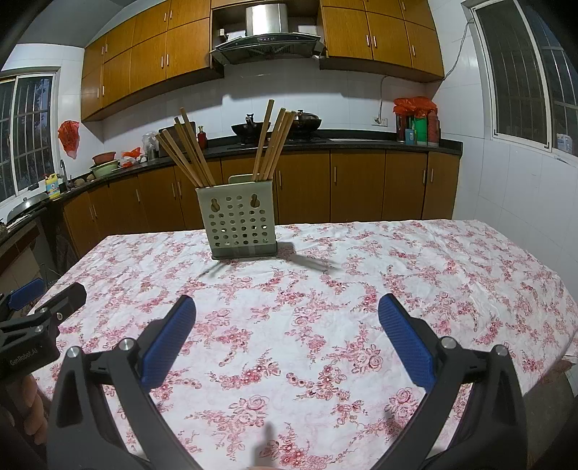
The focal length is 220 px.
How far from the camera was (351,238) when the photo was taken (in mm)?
477

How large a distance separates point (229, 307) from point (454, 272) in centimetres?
39.3

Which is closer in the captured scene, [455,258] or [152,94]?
[455,258]

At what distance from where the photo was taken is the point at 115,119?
1742mm

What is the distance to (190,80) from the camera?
5.050 ft

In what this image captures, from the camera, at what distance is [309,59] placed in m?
1.59

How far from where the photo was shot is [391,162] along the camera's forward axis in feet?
4.79

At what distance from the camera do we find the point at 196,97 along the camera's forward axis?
5.687 feet

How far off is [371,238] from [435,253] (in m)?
0.15

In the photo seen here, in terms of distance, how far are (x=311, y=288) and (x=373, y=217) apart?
4.883 ft

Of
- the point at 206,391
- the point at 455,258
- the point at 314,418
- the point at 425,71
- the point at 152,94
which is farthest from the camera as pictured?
the point at 152,94

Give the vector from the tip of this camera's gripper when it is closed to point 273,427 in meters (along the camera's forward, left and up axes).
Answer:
(0.019, 0.014, -0.139)

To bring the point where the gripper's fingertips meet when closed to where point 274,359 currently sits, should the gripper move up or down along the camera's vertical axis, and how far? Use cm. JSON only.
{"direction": "down", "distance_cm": 10.2}

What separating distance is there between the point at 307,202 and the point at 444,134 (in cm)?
152.0

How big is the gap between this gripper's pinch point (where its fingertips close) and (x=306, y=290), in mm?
206

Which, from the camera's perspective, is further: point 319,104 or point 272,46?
point 319,104

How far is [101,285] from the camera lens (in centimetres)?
33.2

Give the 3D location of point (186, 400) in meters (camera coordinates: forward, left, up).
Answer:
(0.166, 0.105, -0.171)

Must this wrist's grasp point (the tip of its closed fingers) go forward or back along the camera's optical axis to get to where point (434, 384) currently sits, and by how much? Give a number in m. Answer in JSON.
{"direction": "back", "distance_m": 0.084}

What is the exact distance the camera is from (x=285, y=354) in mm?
227

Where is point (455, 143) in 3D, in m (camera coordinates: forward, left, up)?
(1.408, -1.478, 0.814)

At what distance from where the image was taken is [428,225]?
517 millimetres

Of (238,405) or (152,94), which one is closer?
(238,405)

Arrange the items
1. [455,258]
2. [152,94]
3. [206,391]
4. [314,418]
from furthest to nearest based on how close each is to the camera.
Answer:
[152,94] > [455,258] > [206,391] > [314,418]

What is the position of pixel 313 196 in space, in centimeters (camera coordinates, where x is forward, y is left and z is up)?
(158.8, -18.8, 28.6)

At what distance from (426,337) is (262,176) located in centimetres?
33.1

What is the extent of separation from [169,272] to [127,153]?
2293mm
